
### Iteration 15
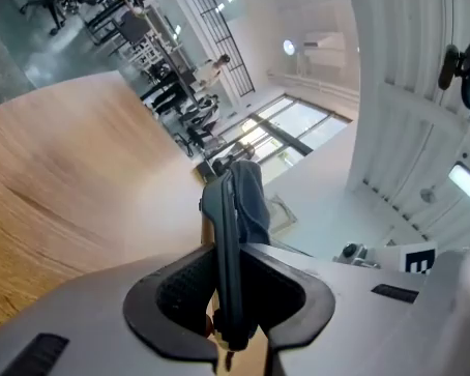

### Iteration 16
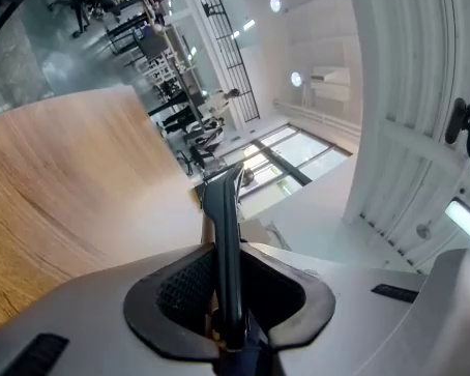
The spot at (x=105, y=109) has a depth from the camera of 0.3 m.
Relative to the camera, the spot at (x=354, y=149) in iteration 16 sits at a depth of 4.0 m.
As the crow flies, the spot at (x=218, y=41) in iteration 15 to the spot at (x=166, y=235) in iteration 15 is 6.7 m.
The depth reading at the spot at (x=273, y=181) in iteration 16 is 4.4 m.
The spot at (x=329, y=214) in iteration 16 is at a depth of 2.9 m.
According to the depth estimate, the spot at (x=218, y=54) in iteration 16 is 4.4 m from the camera.
